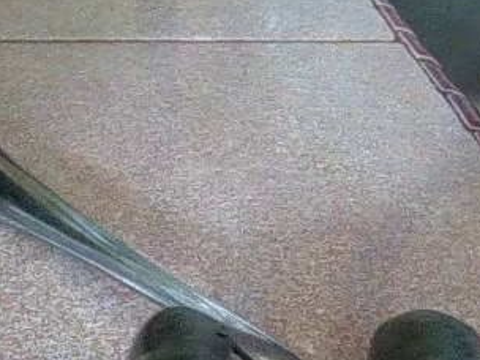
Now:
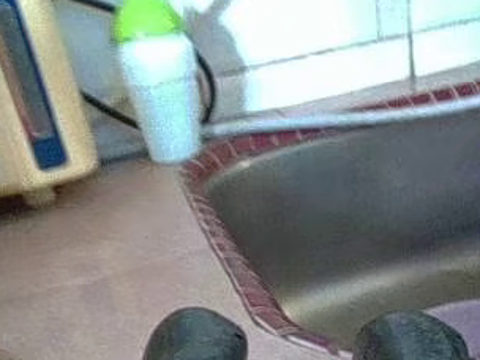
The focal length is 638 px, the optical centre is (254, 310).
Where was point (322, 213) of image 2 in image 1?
[435, 13]
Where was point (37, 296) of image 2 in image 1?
[116, 51]
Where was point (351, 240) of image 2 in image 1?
[454, 58]
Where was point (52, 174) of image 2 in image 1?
out of view
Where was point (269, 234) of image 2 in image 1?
hidden
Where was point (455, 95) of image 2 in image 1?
out of view
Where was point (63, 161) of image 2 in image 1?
out of view
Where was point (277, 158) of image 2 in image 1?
out of view
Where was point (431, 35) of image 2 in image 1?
out of view
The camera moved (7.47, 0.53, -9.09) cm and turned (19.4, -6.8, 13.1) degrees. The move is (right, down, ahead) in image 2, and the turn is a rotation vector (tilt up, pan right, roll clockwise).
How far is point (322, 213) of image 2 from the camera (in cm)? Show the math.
Same point in image 1: (435, 13)
Lens distortion: small
Corrected for the turn = (435, 13) rotated by (-19.4, 6.8, -13.1) degrees = (452, 203)
Shift in x = 452 - 322 = 130 px
Pixels from centre = 452 - 254 = 198 px
Depth = (focal length · move right - pixels from centre · move ahead) / shift = (638 · 7.47 - 198 · (-9.09)) / 130 = (4765.86 - (-1799.82)) / 130 = 6565.68 / 130 = 50.5 cm
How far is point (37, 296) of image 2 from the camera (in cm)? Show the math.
Same point in image 1: (116, 51)
Lens distortion: small
Corrected for the turn = (116, 51) rotated by (-19.4, 6.8, -13.1) degrees = (173, 307)
Shift in x = 173 - 37 = 136 px
Pixels from centre = 173 - 254 = -81 px
Depth = (focal length · move right - pixels from centre · move ahead) / shift = (638 · 7.47 - (-81) · (-9.09)) / 136 = (4765.86 - 736.29) / 136 = 4029.57 / 136 = 29.6 cm
